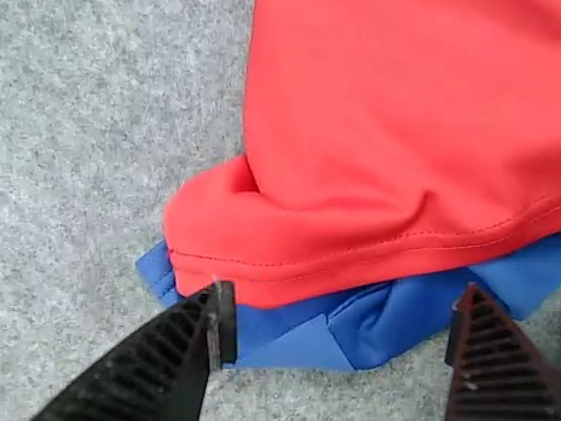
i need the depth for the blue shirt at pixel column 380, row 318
About 21.2 centimetres

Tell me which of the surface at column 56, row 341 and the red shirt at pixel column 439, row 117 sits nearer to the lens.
The red shirt at pixel column 439, row 117

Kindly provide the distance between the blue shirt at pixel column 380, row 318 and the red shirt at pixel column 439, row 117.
About 7.8 centimetres

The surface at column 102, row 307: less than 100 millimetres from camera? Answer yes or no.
No

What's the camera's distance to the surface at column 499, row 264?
About 20.8 centimetres

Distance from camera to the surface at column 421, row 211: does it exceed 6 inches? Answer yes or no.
Yes

